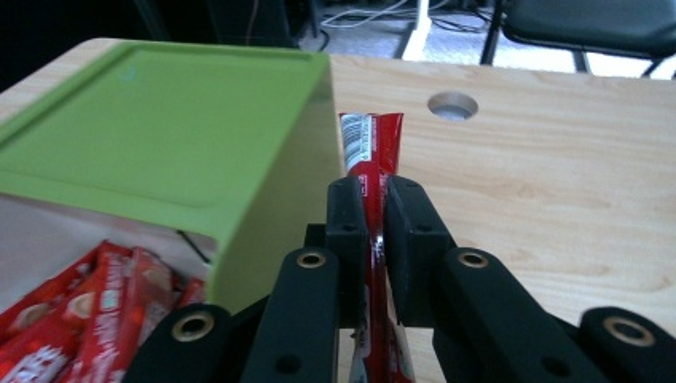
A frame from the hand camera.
Does the photo show a long red packet? (Y/N)
Y
How far off is the spot at pixel 448,82 from whoever took this picture?
382 mm
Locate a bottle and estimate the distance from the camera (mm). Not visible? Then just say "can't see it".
can't see it
Which one's nearer, the green box seen at 160,150 or the spot at pixel 549,340? Not visible? Then just say "can't see it".
the spot at pixel 549,340
